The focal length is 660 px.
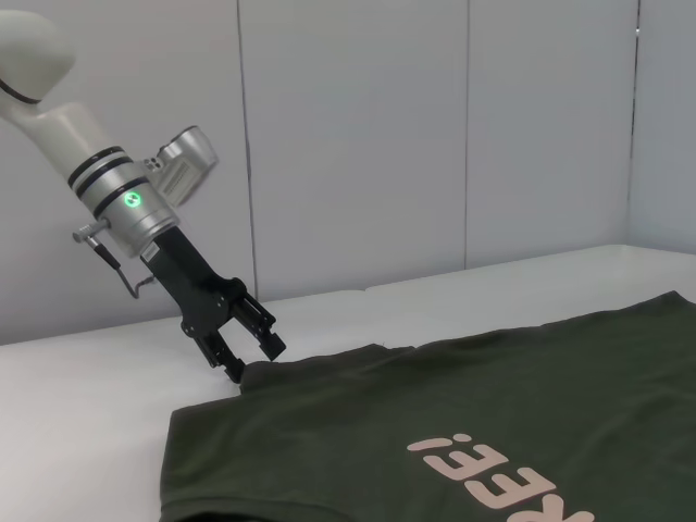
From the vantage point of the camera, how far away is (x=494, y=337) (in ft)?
2.293

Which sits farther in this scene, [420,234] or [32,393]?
[420,234]

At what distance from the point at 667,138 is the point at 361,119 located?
0.583 metres

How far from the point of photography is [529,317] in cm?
81.1

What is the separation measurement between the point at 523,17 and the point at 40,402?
36.48 inches

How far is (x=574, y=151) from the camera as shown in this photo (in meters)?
1.202

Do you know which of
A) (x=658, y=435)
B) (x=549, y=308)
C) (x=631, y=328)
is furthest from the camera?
(x=549, y=308)

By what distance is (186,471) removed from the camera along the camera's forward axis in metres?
0.439

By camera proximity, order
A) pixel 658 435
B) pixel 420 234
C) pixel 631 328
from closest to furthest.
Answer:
pixel 658 435
pixel 631 328
pixel 420 234

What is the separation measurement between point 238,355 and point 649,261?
757 millimetres

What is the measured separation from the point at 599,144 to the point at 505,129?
22.2cm

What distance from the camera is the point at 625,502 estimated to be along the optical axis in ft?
1.295

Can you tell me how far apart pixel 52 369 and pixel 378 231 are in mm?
519

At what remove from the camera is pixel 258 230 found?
3.056 ft

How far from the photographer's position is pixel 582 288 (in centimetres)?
94.2

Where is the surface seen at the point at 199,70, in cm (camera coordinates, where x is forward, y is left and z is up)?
(86.3, 20.2, 25.1)

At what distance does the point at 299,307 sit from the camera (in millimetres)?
891

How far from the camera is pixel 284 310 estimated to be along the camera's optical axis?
0.880 metres

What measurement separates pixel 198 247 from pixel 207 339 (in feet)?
1.051

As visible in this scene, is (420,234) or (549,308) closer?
(549,308)

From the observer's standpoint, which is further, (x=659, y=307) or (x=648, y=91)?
(x=648, y=91)

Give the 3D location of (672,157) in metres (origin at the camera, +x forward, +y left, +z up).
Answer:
(1.183, -0.565, 0.189)

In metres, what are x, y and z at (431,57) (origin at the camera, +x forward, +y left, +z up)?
(1.030, -0.119, 0.321)
